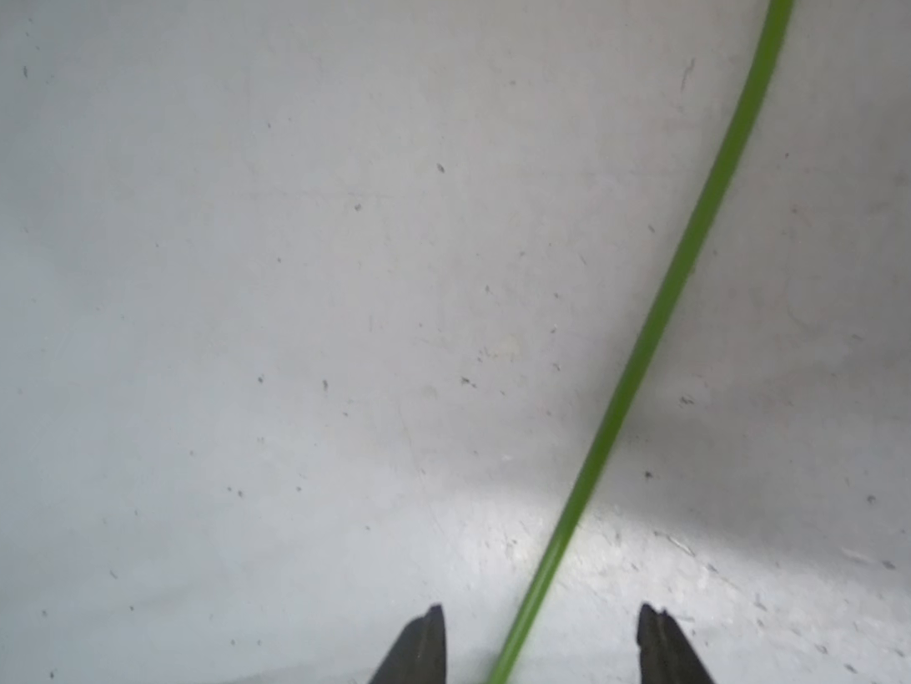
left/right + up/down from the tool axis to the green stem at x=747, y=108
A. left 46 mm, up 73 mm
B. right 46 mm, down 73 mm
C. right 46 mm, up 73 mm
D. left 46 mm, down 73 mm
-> C. right 46 mm, up 73 mm
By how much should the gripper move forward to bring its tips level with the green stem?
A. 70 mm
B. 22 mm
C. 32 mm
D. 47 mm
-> A. 70 mm
